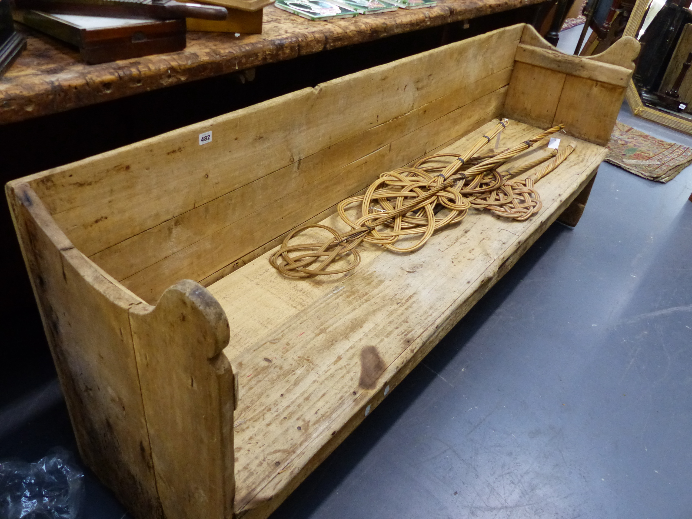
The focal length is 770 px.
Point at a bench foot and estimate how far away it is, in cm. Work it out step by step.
Location: (576, 206)
Edges: (565, 224), (595, 175)
Apparent span = √((595 − 565)² + (224 − 175)²) = 57 px
Real span ≈ 32.0 cm
Distance from the camera = focal length × real span ÷ apparent span = 770 × 32.0 ÷ 57 = 432.3 cm
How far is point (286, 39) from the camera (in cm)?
294.3
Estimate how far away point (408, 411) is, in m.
3.148
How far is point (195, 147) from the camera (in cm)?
267.9
